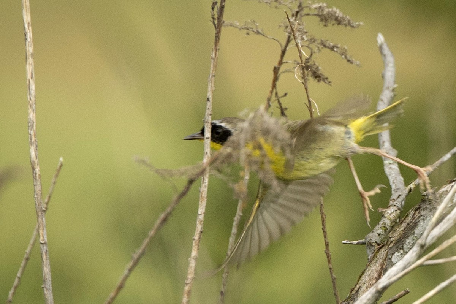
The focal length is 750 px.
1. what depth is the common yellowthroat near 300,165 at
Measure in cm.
39.8 centimeters.
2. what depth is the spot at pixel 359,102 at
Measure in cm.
32.8 centimeters.
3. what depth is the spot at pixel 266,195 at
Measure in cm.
43.2 centimeters.
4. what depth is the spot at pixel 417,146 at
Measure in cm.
55.8 centimeters.
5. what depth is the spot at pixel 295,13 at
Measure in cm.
36.1 centimeters.
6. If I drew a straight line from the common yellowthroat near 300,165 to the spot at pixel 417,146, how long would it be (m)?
0.190 meters.
